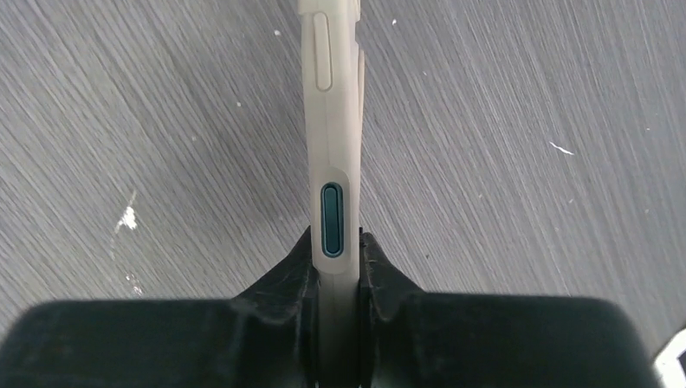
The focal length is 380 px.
the point at 19,304 distance from viewpoint:
18.4 centimetres
the point at 637,299 compared to the point at 152,256, nearer:
The point at 152,256
the point at 506,253 to the point at 216,5 depth separation:
7.5 centimetres
far object the point at 658,250 vs the point at 25,106:
The point at 658,250
